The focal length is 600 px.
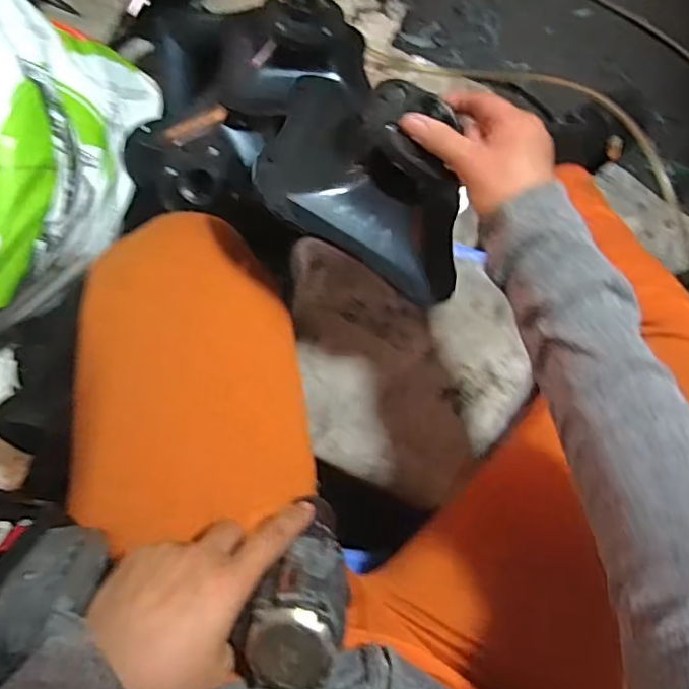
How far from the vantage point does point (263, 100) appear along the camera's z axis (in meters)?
0.639

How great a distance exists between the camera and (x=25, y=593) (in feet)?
1.234

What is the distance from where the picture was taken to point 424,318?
586 millimetres

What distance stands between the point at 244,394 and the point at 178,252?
130mm

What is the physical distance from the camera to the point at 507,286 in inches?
16.00

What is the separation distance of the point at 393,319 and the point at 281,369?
12.6 cm

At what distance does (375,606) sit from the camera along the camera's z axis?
0.507 m

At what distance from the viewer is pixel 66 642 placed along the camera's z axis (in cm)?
34.9

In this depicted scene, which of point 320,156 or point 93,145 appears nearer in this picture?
point 320,156

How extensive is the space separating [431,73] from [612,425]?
64.6 cm

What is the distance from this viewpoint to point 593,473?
14.69 inches

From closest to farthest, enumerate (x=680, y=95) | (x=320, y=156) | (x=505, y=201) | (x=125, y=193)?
(x=505, y=201) → (x=320, y=156) → (x=125, y=193) → (x=680, y=95)

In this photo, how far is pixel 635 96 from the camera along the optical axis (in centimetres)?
82.9

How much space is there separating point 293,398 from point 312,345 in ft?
0.230

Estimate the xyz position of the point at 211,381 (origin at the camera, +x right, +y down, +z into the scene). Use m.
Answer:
(-0.109, 0.025, 0.503)

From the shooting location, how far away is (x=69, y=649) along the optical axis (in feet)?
1.130

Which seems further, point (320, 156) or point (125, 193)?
point (125, 193)

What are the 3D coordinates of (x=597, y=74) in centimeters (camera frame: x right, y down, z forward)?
(39.5, -42.4, 87.8)

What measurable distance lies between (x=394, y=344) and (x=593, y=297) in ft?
0.794

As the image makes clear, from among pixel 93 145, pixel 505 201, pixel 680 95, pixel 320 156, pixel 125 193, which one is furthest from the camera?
pixel 680 95

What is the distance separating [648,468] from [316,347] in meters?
0.315

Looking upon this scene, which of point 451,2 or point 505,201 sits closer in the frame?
point 505,201

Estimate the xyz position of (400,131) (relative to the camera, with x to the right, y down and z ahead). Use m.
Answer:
(0.040, -0.153, 0.404)
